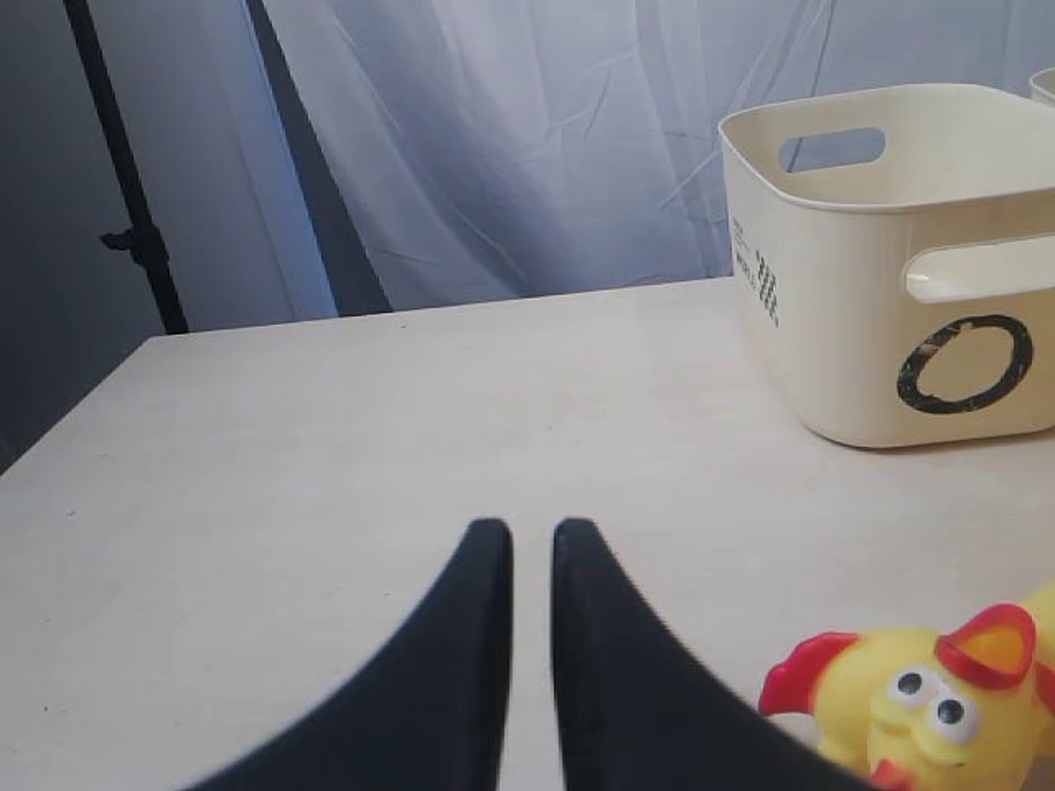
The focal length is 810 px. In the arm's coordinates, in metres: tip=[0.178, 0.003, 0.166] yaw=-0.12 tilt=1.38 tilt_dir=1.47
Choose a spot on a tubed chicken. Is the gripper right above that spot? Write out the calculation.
Tubed chicken: at (920, 709)
Where the gripper would land: below the image
Offset right in the image ≈ 0.096 m
Offset up in the image ≈ 0.062 m
Image right, in the arm's axes = (cos(yaw), sin(yaw)) = (cos(-0.12), sin(-0.12)) = (0.993, -0.120)
Image up, in the arm's axes = (-sin(yaw), cos(yaw)) = (0.120, 0.993)
Move = offset right × image right + offset up × image up = 0.096 × (0.993, -0.120) + 0.062 × (0.120, 0.993) = (0.103, 0.050) m
Target = tip + move = (0.178, 0.003) + (0.103, 0.050) = (0.281, 0.053) m
Distance to move = √(0.103² + 0.050²) = 0.114 m
Lined up (within 0.02 m)? 0.114 ≥ 0.02, so no
